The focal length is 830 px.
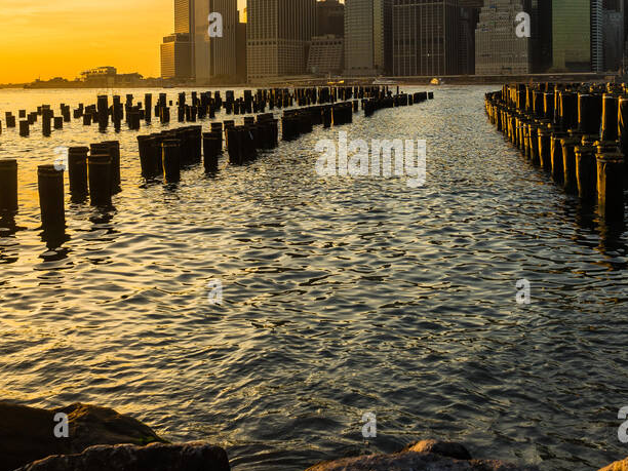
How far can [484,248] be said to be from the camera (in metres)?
16.9

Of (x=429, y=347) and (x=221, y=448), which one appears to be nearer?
(x=221, y=448)

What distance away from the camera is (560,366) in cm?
971

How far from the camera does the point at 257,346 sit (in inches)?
436

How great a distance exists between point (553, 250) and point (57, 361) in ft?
32.2

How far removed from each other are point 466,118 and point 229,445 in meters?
65.4

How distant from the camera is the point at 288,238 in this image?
18829 millimetres

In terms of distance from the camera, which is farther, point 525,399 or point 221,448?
point 525,399

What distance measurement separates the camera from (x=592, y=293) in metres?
12.9

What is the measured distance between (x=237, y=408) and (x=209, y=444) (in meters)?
2.31

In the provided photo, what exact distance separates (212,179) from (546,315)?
66.6 feet

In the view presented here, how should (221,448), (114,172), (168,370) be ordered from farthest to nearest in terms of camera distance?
(114,172) > (168,370) > (221,448)

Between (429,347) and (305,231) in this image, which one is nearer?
(429,347)

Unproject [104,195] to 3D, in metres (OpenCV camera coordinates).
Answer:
(-5.88, -1.14, 23.83)

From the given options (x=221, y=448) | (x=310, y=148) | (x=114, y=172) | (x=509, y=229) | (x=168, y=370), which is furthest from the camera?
(x=310, y=148)

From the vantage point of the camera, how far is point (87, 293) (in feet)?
46.6

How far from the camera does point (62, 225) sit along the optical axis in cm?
1968

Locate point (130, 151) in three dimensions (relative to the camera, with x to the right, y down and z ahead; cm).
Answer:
(-981, -456, 4540)

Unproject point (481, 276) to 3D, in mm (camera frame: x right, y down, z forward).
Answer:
(2963, 722, 14496)

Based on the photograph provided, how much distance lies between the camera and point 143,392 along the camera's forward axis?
953 centimetres

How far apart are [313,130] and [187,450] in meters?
50.7

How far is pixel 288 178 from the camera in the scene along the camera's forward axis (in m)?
30.6

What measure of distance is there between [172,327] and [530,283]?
5.85 m
